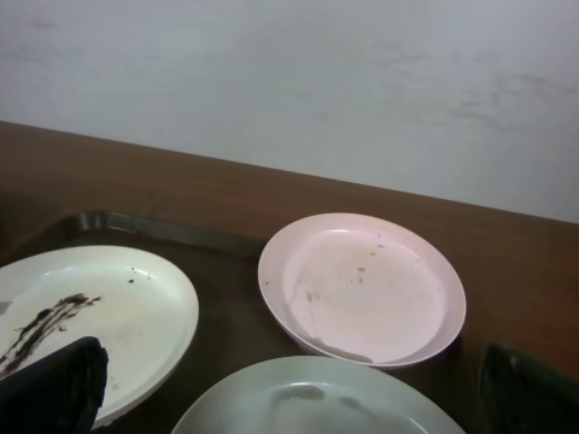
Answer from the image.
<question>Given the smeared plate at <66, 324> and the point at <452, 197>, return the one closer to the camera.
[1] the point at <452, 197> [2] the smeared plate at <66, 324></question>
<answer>[2] the smeared plate at <66, 324></answer>
